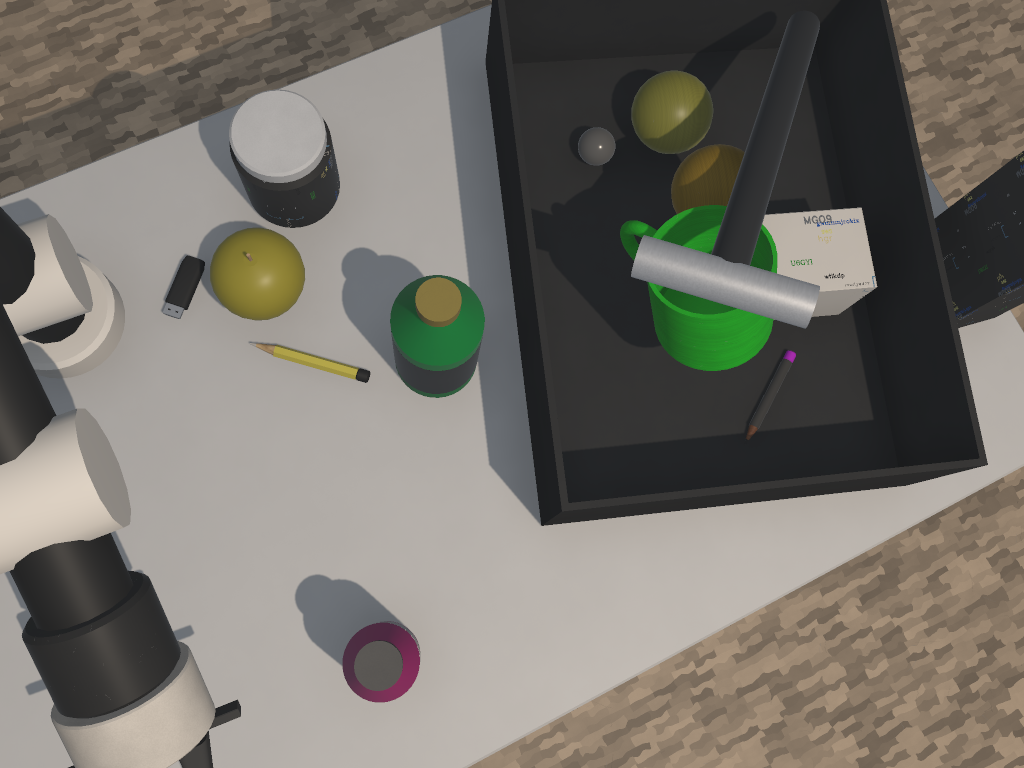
- What depth does the camera see the bottle located at (x=381, y=661) at? [cm]
= 61
- whether the spot at (x=290, y=264) is farther from the viewer than the hammer located at (x=747, y=207)
= yep
- What's the depth of the spot at (x=895, y=375) in this frame? [cm]
= 79
- What's the camera depth reading for the plug located at (x=184, y=286)? [cm]
= 78
- Along the viewing direction, how far away is the ball located at (x=672, y=112)? [cm]
= 79
- Work out how far the spot at (x=863, y=188) is from the camera's viewpoint. [cm]
= 82
- In three-dimensional space, how far apart are the hammer located at (x=747, y=207) and the bottle located at (x=381, y=661)? [cm]
= 37
- Work out how far the spot at (x=639, y=115) is from the camera's viewpoint. [cm]
= 80
